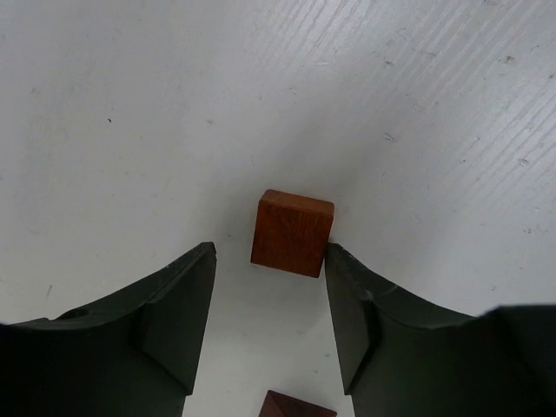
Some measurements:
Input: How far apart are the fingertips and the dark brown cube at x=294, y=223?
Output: About 24 millimetres.
